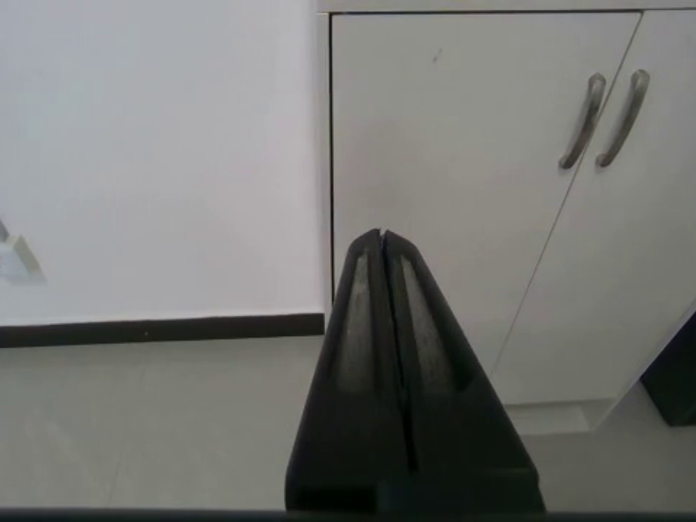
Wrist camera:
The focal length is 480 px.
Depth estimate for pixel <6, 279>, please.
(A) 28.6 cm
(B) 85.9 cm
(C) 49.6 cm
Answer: (B)
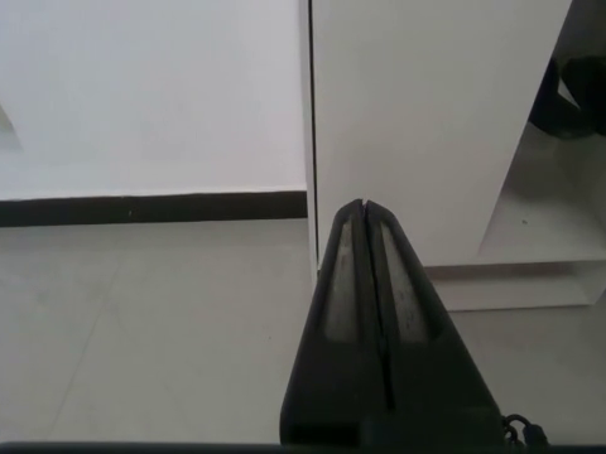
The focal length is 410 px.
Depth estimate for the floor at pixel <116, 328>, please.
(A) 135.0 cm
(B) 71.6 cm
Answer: (B)
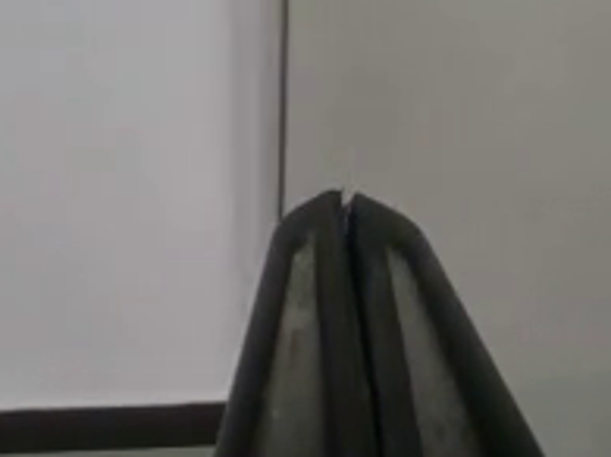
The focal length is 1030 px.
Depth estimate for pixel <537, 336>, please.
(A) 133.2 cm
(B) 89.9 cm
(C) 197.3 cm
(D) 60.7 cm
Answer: (D)
